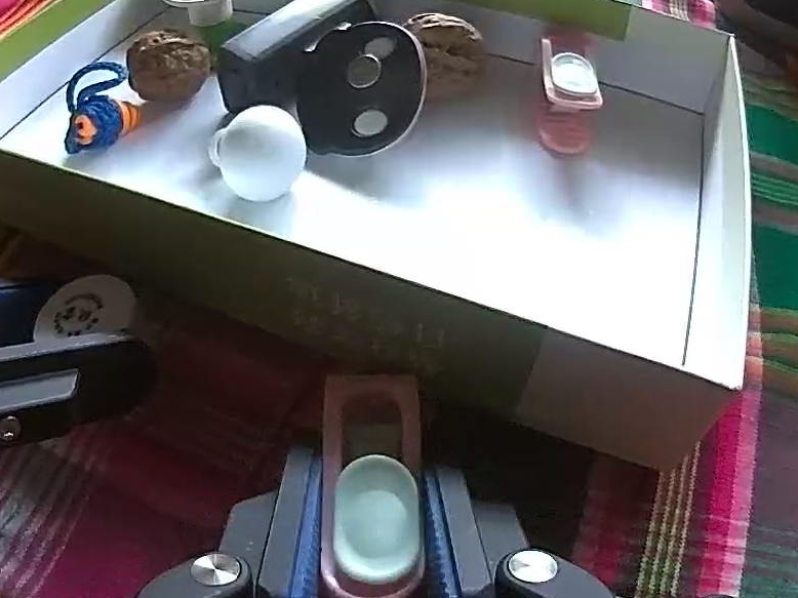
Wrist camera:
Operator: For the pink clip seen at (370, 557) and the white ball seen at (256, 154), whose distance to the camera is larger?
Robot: white ball
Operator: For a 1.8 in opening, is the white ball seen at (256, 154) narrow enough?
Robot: yes
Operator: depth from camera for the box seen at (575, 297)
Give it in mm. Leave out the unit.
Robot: 151
